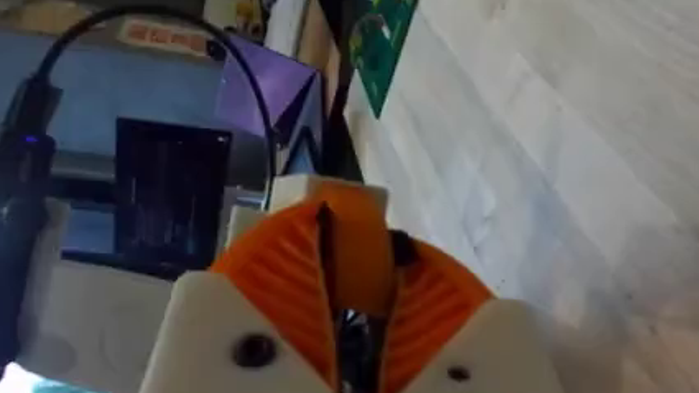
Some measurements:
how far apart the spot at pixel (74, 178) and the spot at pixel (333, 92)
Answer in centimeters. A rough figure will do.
It comes to 231 centimeters.
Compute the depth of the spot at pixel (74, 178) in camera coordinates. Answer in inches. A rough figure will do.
126 inches or so.
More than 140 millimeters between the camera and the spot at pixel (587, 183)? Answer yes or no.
Yes
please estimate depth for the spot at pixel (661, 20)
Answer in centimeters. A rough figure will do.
Roughly 29 centimeters.
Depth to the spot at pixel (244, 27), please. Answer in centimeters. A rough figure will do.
The camera is 462 centimeters from the spot at pixel (244, 27).
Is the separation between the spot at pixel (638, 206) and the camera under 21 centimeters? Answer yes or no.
No
